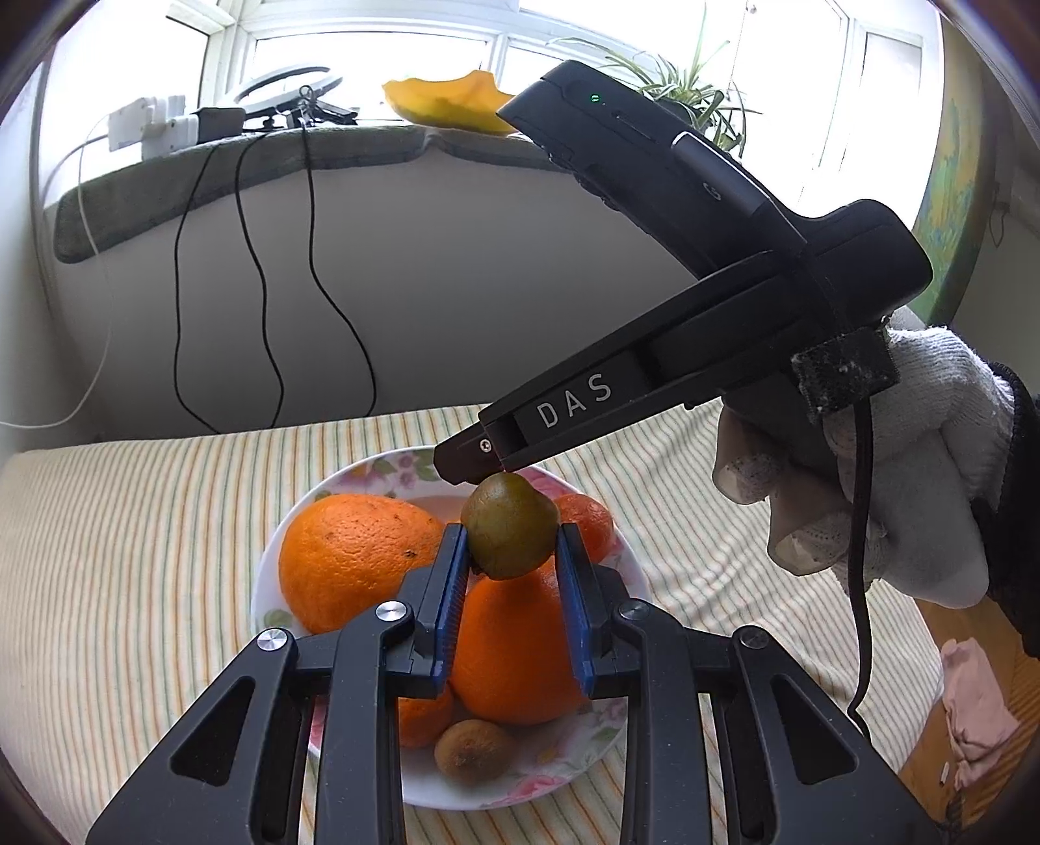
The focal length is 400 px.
I'm curious how wide the greenish-brown kiwi at (511, 525) is. In centimetres, please.
~2.9 cm
Compute the depth of the greenish-brown kiwi at (511, 525) in camera coordinates. In centimetres, please.
~10.6 cm
If I'm looking through this camera, how far away is the flowered plate at (589, 758) in centimetres?
~11.2 cm
